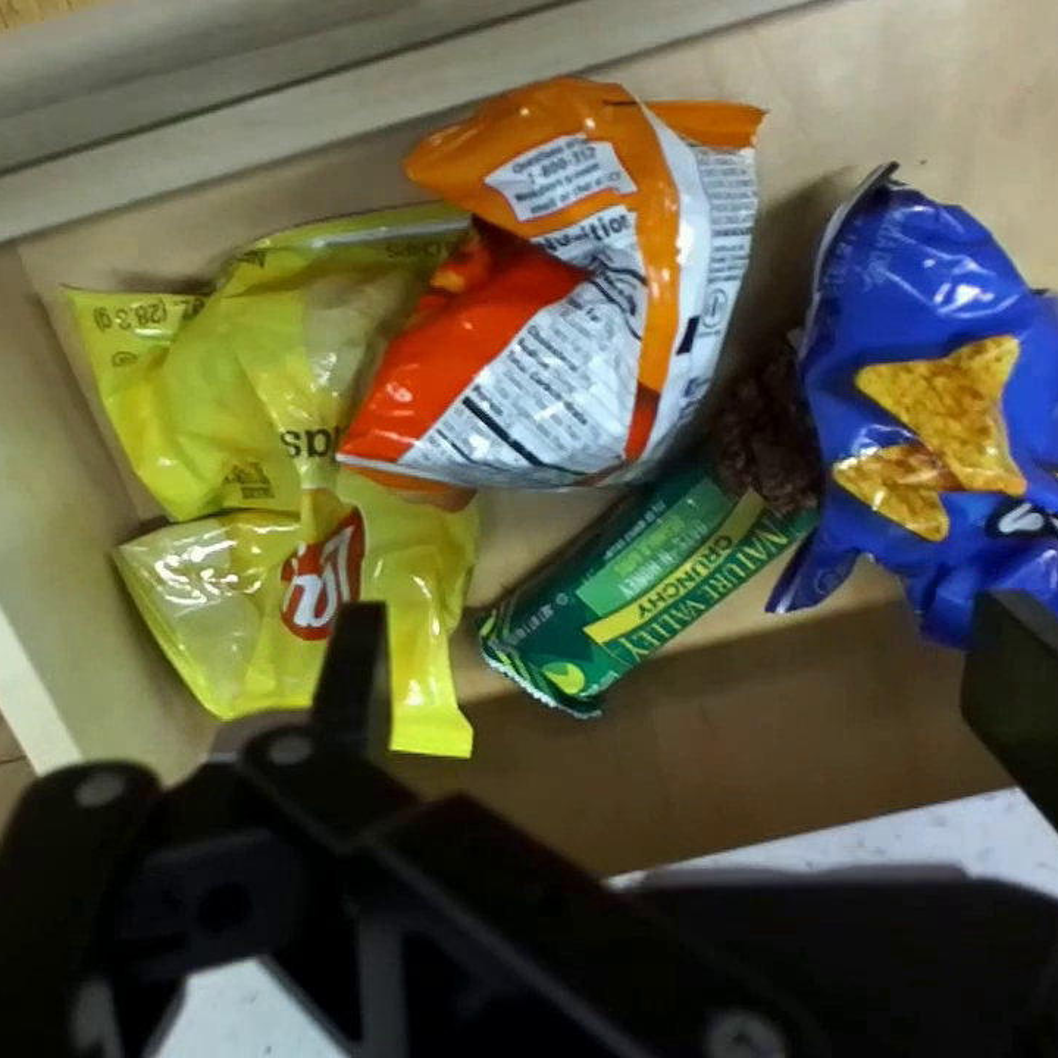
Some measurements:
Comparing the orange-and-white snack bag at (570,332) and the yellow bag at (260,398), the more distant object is the yellow bag.
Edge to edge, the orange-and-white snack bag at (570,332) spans 6.6 centimetres.
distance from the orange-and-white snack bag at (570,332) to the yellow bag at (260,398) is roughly 8.3 centimetres
